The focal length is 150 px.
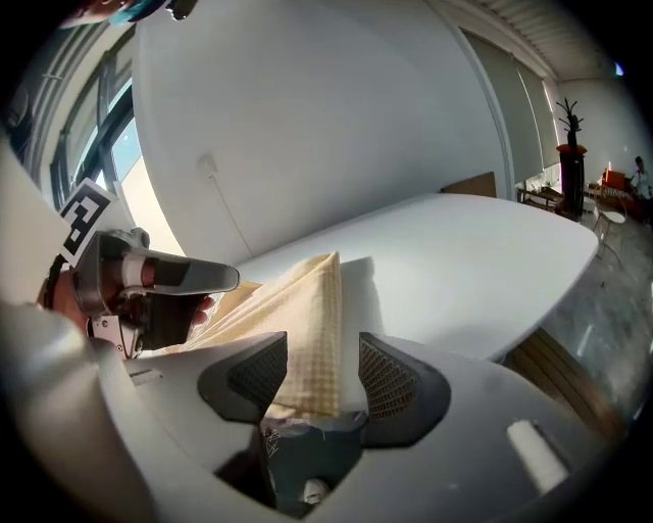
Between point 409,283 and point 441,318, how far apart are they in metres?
0.068

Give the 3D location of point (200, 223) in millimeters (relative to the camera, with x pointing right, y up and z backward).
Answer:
(-644, 178, -658)

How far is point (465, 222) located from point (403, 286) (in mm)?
226

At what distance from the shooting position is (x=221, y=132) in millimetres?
512

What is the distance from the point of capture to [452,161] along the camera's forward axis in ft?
2.115

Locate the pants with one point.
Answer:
(296,306)

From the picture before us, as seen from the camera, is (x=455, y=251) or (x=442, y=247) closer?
(x=455, y=251)

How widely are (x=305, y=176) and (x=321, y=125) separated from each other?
0.247m

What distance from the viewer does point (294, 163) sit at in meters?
0.612

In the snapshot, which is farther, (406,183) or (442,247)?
(406,183)

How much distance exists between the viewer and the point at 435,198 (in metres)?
0.453

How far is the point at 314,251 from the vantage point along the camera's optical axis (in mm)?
449

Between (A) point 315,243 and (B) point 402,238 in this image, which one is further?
(A) point 315,243

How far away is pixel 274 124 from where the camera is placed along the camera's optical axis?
1.750 ft

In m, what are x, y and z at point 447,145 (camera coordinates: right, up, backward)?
(0.685, 0.628, -0.609)

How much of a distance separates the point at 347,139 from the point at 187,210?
86.9cm

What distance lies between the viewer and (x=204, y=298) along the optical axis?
0.457 feet

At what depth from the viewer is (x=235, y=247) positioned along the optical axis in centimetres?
72.5
